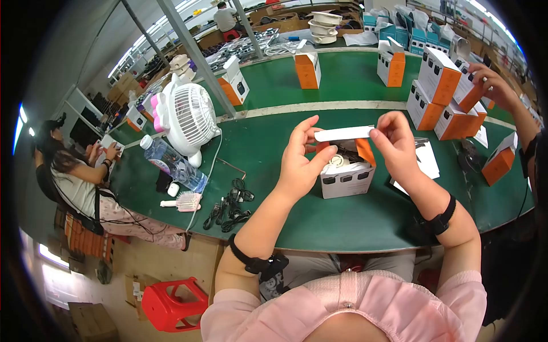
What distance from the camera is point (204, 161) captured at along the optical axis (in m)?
0.530

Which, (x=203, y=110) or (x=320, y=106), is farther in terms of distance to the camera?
(x=320, y=106)

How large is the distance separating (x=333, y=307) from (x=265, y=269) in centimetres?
16.2

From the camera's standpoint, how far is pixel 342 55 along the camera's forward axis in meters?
0.711

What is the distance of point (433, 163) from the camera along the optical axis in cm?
32.0

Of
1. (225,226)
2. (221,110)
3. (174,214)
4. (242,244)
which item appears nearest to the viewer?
(242,244)

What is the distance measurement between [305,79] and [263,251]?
1.766ft

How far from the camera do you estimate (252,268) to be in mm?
289

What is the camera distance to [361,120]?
0.484 meters

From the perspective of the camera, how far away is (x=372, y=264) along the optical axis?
46.6 cm

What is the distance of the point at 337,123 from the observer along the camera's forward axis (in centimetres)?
50.8

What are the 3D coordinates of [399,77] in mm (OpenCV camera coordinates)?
(408, -331, 438)

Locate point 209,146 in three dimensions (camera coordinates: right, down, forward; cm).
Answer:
(-24.4, -9.0, 55.5)

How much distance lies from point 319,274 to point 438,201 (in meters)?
0.402

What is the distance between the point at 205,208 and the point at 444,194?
54.3 cm

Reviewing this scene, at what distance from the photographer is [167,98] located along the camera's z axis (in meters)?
0.349

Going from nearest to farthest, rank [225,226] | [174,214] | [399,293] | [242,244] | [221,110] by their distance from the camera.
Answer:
[399,293] → [242,244] → [225,226] → [174,214] → [221,110]

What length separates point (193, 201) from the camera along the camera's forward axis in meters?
0.448

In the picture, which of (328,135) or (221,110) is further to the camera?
(221,110)

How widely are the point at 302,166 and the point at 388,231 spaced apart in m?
0.241

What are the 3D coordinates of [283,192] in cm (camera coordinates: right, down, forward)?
(0.2, 3.0, 26.3)

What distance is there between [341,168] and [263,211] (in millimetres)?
150
